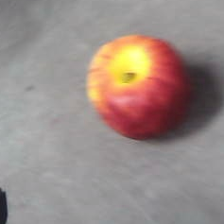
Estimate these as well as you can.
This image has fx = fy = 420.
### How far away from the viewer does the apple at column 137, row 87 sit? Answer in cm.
Around 28 centimetres.

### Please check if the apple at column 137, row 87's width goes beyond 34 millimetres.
Yes

